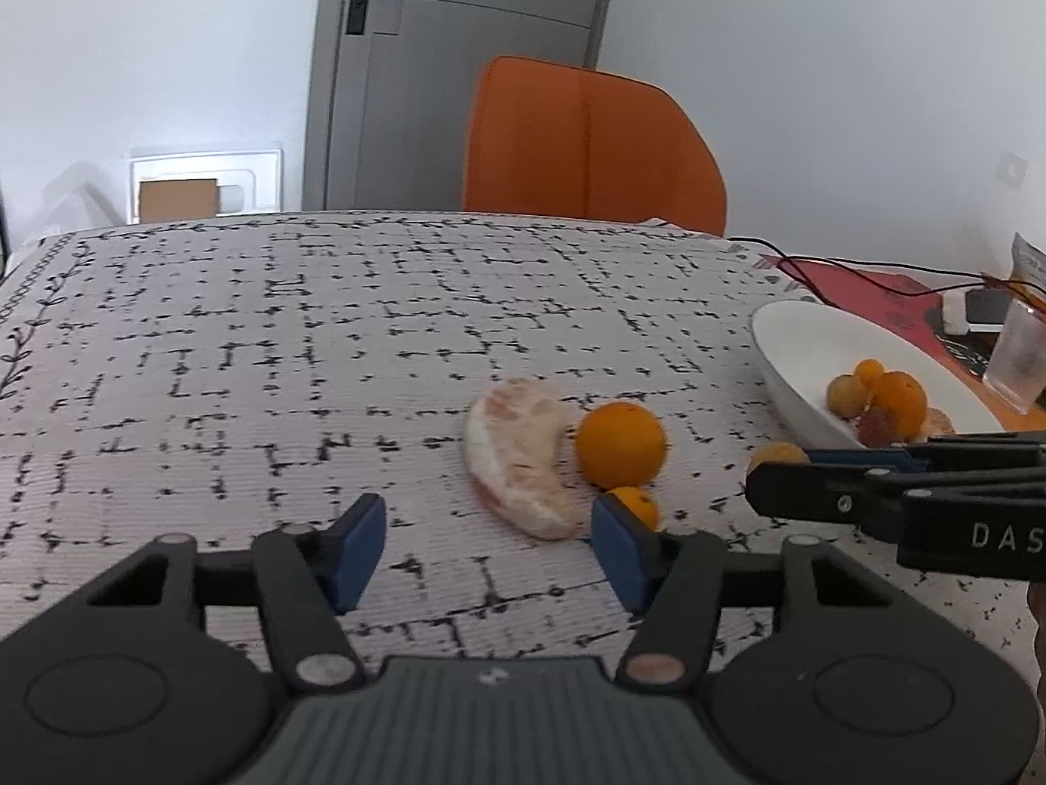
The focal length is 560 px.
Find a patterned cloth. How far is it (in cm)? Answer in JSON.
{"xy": [218, 383], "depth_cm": 23.7}
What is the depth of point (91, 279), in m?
0.302
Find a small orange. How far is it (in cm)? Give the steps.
Location: (620, 438)
Opposite edges: (576, 449), (667, 440)
Size in the image = √((667 - 576)² + (449 - 440)²) = 91 px
True size ≈ 3.7 cm
Distance from the camera = focal length × true size / size in the image = 560 × 3.7 / 91 = 22.8 cm
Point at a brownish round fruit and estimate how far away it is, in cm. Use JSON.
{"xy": [847, 397], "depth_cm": 28.9}
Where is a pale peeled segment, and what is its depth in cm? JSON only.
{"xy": [516, 428], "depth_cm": 22.8}
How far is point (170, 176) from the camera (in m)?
1.353
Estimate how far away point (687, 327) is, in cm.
37.3
